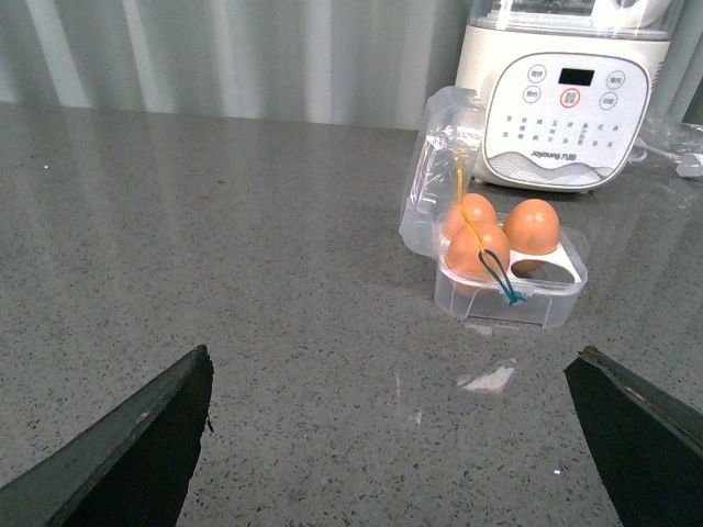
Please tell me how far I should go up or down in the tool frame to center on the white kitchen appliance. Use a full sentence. In end-effector coordinates, the vertical delta from the gripper's pointing axis to the white kitchen appliance is 2.5 centimetres up.
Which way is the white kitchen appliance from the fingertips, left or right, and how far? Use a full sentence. In the left-right direction, the white kitchen appliance is displaced from the claw by 19.9 centimetres to the right.
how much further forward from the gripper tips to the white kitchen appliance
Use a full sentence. Depth-wise, along the approach, the white kitchen appliance lies in front of the fingers by 38.8 centimetres.
